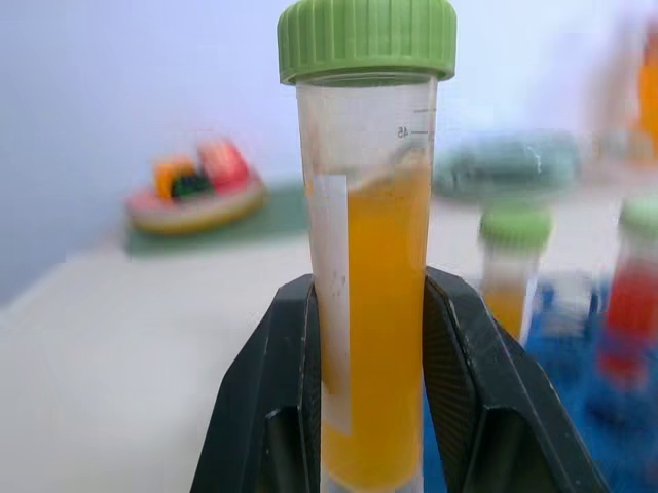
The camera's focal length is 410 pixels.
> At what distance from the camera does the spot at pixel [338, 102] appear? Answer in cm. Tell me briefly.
7.2 centimeters, roughly.
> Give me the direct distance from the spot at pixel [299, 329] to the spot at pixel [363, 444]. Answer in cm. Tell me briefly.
Approximately 3.8 centimeters.
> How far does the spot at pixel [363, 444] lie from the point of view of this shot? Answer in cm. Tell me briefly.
I'd estimate 9.1 centimeters.
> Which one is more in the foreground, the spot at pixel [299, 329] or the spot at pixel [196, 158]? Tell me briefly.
Going with the spot at pixel [299, 329].
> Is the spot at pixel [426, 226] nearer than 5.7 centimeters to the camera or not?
No.
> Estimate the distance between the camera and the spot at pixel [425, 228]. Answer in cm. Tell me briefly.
Around 8.3 centimeters.
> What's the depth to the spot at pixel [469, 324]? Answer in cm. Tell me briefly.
6.9 centimeters or so.
